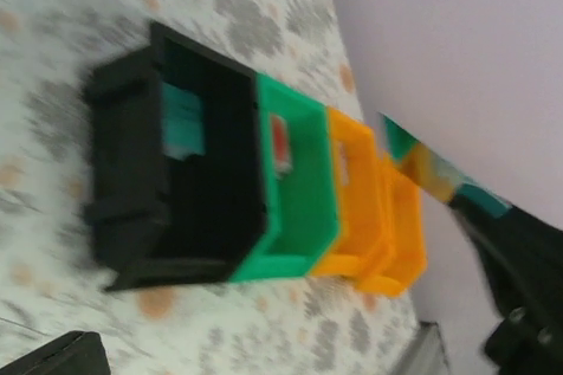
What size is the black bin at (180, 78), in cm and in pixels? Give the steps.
True span ≈ 18.5 cm
Opposite edges: (162, 25), (180, 283)
Apparent span = √((180 − 162)² + (283 − 25)²) = 259 px
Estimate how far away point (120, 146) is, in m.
0.354
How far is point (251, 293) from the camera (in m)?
0.505
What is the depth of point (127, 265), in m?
0.325
